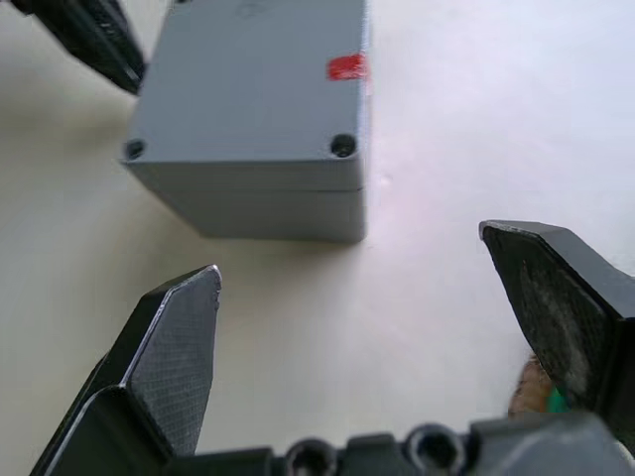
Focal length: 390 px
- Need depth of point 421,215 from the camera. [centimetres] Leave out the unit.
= 16.1
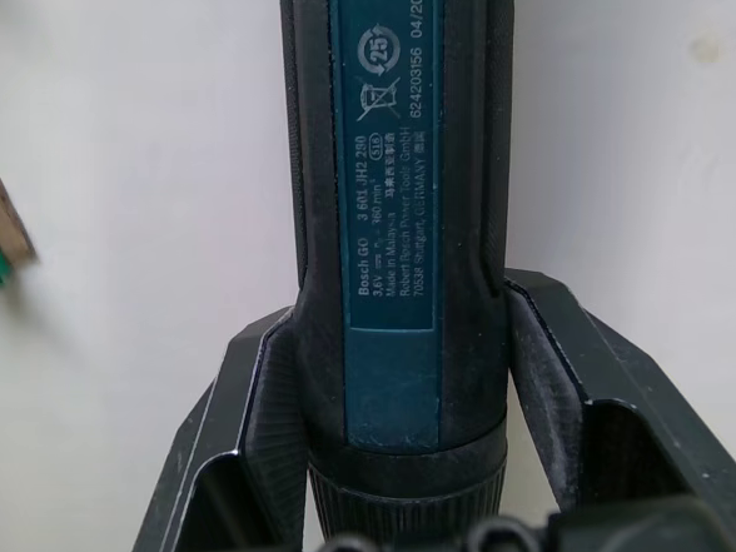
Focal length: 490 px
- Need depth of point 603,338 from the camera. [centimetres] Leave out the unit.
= 6.8
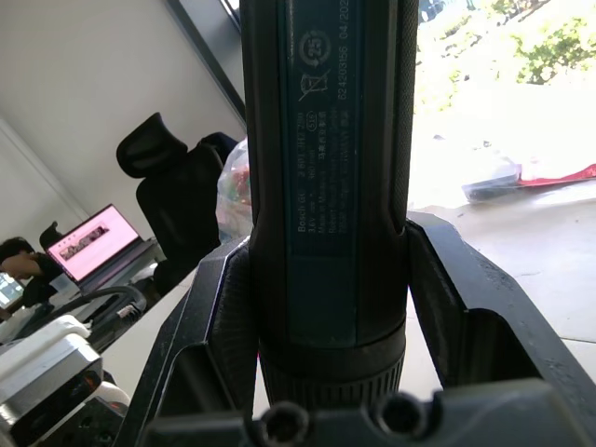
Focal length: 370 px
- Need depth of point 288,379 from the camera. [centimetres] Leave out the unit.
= 8.4
